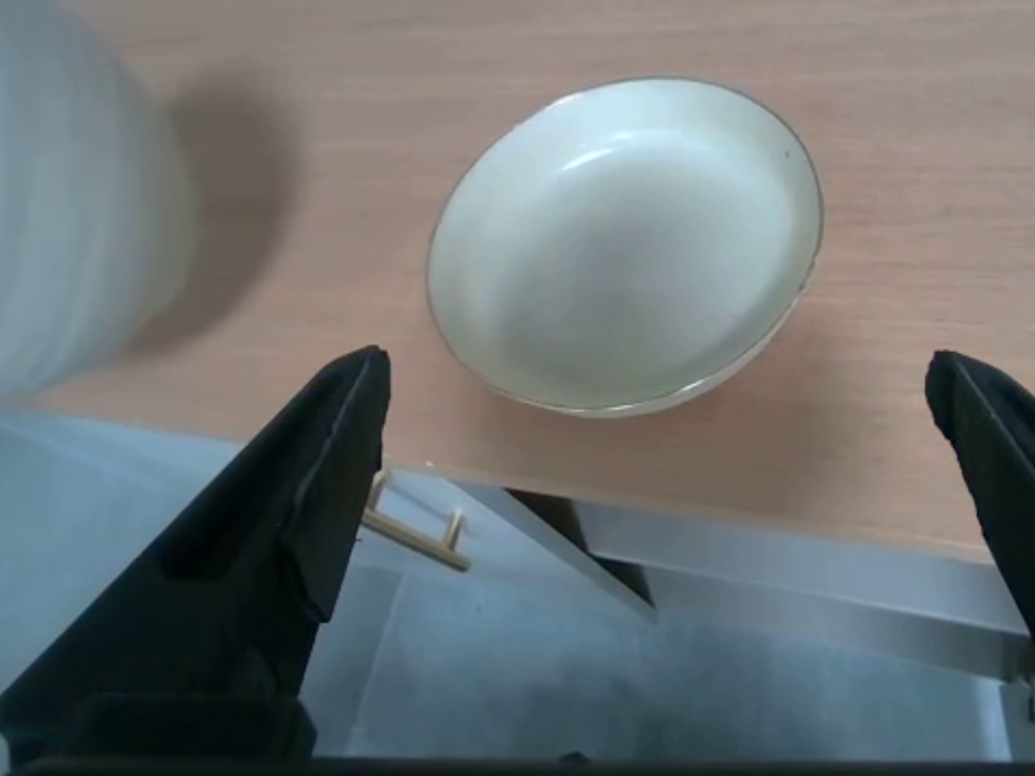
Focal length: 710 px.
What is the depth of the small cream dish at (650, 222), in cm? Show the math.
Actual size ≈ 13.2 cm
Edges: (489, 384), (765, 108)
Apparent size = √((765 − 489)² + (384 − 108)²) = 390 px
Distance = focal length × actual size ÷ apparent size = 710 × 13.2 ÷ 390 = 24.0 cm
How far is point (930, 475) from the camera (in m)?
0.196
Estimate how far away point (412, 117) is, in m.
0.323
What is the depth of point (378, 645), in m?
1.043
